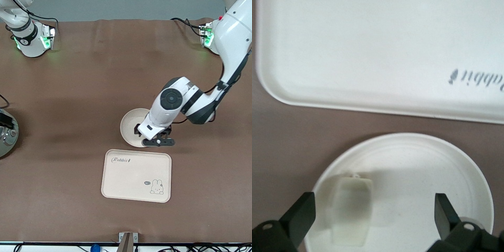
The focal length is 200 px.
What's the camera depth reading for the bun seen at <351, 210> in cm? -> 21.2 centimetres
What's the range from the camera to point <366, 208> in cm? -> 21.3 centimetres
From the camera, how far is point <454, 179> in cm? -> 22.5 centimetres
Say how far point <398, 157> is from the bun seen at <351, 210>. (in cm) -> 7.4 centimetres
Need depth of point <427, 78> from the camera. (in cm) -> 20.9 centimetres
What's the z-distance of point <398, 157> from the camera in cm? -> 21.9 centimetres
